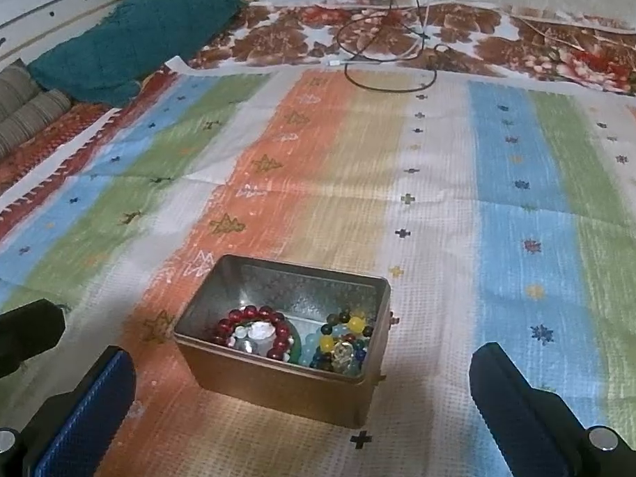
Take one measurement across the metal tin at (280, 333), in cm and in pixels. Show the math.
Real size ≈ 11.3 cm
Edge pixels: (264, 406), (296, 264)
Size in the image = √((296 - 264)² + (406 - 264)²) = 146 px
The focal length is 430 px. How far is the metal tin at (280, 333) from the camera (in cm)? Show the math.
Depth = focal length · real size / size in the image = 430 · 11.3 / 146 = 33.3 cm
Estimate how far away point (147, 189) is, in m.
0.552
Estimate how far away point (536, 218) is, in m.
0.432
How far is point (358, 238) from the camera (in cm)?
44.4
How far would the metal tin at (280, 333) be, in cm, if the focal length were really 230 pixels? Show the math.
Depth = focal length · real size / size in the image = 230 · 11.3 / 146 = 17.8 cm
